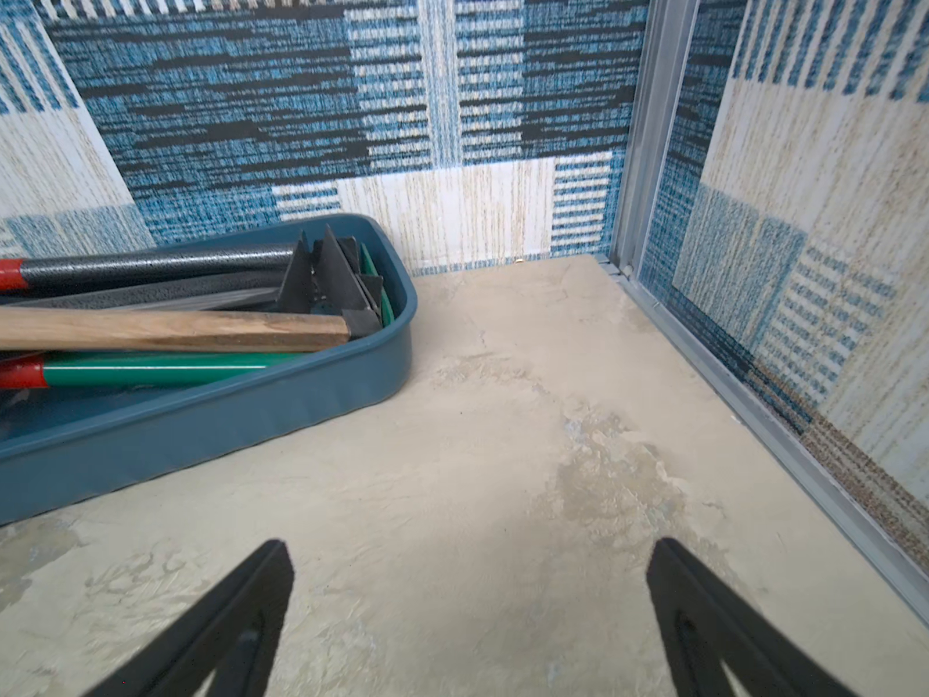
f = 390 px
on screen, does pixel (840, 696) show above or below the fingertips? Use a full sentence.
In the image, pixel (840, 696) is below the fingertips.
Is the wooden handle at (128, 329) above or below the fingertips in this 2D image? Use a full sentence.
In the 2D image, the wooden handle at (128, 329) is above the fingertips.
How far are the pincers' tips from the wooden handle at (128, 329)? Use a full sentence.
The wooden handle at (128, 329) sits 262 millimeters from the gripper's fingertips.
